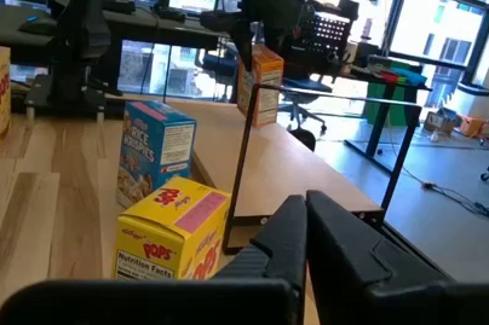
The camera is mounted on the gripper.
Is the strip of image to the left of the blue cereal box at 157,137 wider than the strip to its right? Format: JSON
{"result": "no"}

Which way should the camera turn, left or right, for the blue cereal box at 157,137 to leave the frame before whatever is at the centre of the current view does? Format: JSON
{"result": "right"}

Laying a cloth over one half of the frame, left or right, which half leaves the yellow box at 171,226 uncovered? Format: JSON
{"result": "right"}

